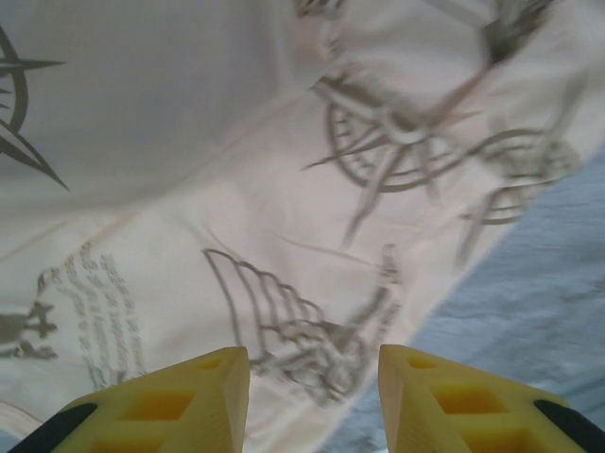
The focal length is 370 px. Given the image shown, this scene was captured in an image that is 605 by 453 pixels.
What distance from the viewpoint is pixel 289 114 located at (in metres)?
0.16

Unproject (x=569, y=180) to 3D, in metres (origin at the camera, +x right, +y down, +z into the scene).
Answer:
(0.149, -0.026, 0.209)

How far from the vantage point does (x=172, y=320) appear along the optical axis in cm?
18.3

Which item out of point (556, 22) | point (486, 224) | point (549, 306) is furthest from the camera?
point (549, 306)

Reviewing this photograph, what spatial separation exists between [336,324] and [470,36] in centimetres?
15.8

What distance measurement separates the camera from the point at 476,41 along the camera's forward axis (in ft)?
0.55

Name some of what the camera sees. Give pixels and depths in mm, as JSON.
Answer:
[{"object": "printed cloth", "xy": [285, 245], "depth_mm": 182}]

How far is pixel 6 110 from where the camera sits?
0.441ft

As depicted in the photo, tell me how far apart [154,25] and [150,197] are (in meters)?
0.07

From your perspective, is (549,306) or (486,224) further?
(549,306)

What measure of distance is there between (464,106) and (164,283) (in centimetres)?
16.6

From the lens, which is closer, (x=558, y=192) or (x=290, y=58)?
(x=290, y=58)

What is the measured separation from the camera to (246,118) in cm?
15.5

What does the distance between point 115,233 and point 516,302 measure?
0.777ft

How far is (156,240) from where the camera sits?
166 millimetres

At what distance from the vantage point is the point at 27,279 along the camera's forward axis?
15.9cm

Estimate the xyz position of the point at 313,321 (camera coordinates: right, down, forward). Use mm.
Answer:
(3, 52, 204)

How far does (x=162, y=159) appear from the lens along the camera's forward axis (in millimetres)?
154
